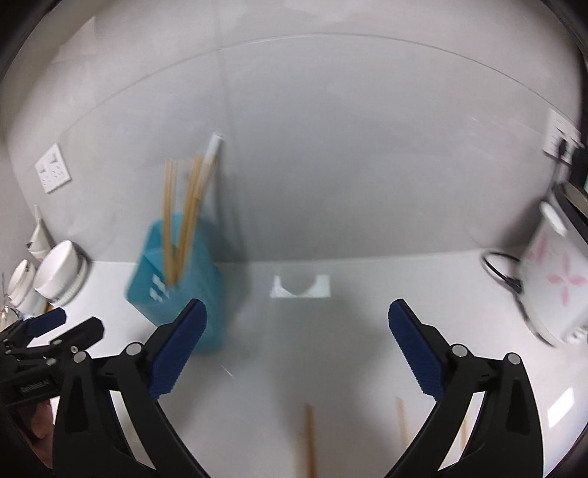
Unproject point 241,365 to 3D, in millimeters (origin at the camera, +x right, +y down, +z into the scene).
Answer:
(-76, 163, 254)

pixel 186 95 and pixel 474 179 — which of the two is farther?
pixel 474 179

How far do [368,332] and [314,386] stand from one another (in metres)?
0.10

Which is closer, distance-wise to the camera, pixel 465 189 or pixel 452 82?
pixel 452 82

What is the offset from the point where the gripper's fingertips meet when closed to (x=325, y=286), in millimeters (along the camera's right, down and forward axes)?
(38, 36, 212)

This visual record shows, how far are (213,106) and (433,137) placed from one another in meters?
0.27

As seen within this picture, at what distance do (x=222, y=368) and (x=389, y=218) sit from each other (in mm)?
315

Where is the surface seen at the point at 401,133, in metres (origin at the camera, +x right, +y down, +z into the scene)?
(0.122, -0.128, 0.232)

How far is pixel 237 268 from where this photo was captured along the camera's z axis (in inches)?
15.06

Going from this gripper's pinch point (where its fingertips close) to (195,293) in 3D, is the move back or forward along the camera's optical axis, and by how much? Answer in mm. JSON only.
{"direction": "forward", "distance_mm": 100}

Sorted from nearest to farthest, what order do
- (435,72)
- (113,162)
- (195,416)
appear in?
(435,72) < (195,416) < (113,162)

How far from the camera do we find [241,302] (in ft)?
1.08

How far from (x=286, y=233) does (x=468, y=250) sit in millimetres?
352

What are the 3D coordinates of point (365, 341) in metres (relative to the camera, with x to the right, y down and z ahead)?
(0.086, 0.133, 0.268)

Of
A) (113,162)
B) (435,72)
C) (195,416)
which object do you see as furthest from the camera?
(113,162)

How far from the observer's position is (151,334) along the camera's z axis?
11.19 inches

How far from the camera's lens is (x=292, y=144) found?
25.2 centimetres

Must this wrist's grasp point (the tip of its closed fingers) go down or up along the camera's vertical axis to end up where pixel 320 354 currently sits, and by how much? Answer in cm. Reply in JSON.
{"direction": "down", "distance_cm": 11.0}

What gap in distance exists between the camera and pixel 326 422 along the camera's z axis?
192mm

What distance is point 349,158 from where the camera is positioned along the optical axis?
260 mm

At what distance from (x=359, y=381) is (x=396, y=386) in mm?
47

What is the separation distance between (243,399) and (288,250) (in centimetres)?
23.5

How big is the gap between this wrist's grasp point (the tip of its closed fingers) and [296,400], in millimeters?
175

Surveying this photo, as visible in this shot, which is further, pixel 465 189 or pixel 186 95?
pixel 465 189

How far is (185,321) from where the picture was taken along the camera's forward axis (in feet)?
0.28

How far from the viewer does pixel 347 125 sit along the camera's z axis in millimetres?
232

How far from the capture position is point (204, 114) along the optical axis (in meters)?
0.22
